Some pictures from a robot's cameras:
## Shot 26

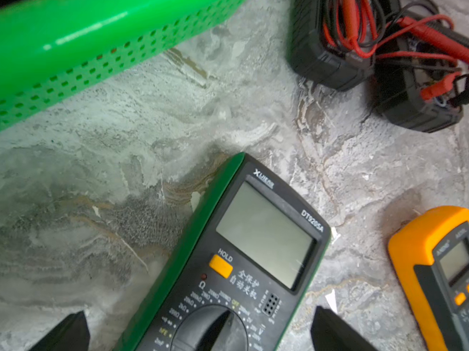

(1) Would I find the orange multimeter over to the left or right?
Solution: right
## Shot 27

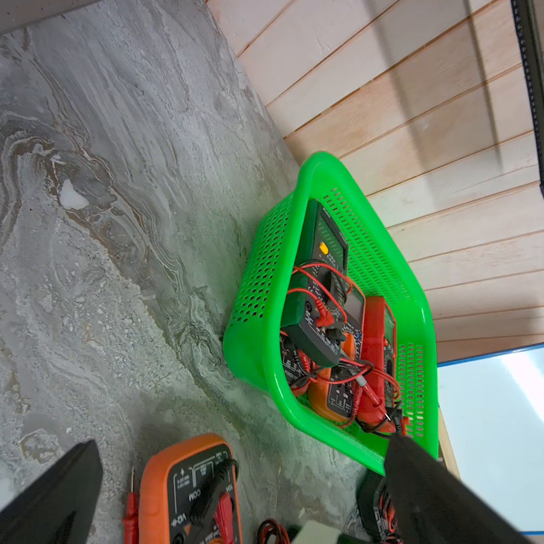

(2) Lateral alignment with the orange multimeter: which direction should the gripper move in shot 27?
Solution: left
